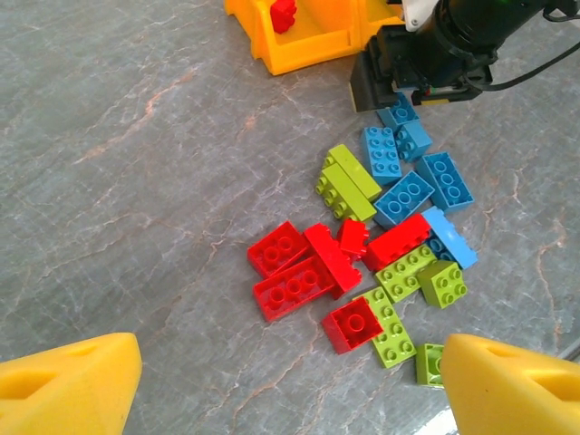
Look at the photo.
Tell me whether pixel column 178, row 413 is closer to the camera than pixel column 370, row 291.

yes

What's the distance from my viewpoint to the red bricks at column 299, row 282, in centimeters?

30.5 centimeters

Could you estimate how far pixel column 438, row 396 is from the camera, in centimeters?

29.7 centimeters

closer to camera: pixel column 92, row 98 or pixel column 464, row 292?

pixel column 464, row 292

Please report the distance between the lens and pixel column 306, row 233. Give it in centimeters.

31.5 centimeters

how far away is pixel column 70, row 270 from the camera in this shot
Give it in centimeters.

31.0 centimeters

